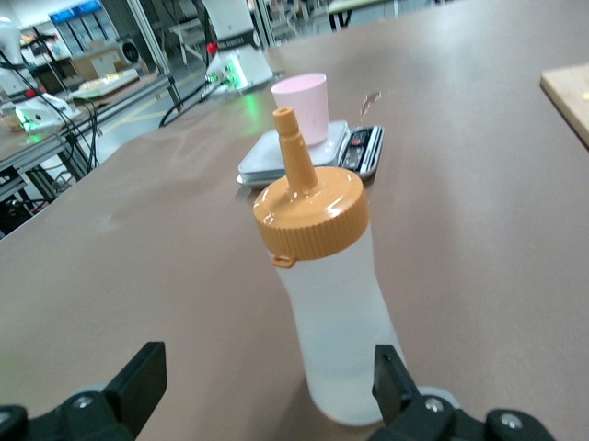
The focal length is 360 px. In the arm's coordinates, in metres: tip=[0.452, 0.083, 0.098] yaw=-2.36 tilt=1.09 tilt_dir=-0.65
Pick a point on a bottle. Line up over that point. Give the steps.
Bottle: at (311, 216)
Spot straight below the gripper: below the picture
Error right in the picture ~ 0.032 m
Error up in the picture ~ 0.021 m
Picture right, in the arm's axes = (cos(yaw), sin(yaw)) = (cos(-2.36), sin(-2.36)) = (-0.710, -0.704)
Picture up, in the arm's axes = (-sin(yaw), cos(yaw)) = (0.704, -0.710)
Move = error right * picture right + error up * picture up = 0.032 * (-0.710, -0.704) + 0.021 * (0.704, -0.710) = (-0.008, -0.037) m
Goal = tip + move = (0.452, 0.083) + (-0.008, -0.037) = (0.444, 0.046) m
Distance to move = sqrt((-0.008)**2 + (-0.037)**2) = 0.038 m
Lined up to begin with (within 0.02 m)? 0.038 >= 0.02, so no
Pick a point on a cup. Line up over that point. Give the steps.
Cup: at (301, 92)
Spot straight below the gripper: below the picture
Error right in the picture ~ 0.025 m
Error up in the picture ~ 0.371 m
Picture right, in the arm's axes = (cos(yaw), sin(yaw)) = (cos(-2.36), sin(-2.36)) = (-0.710, -0.704)
Picture up, in the arm's axes = (-sin(yaw), cos(yaw)) = (0.704, -0.710)
Move = error right * picture right + error up * picture up = 0.025 * (-0.710, -0.704) + 0.371 * (0.704, -0.710) = (0.243, -0.281) m
Goal = tip + move = (0.452, 0.083) + (0.243, -0.281) = (0.695, -0.198) m
Distance to move = sqrt(0.243**2 + (-0.281)**2) = 0.371 m
Lined up to begin with (within 0.02 m)? 0.371 >= 0.02, so no
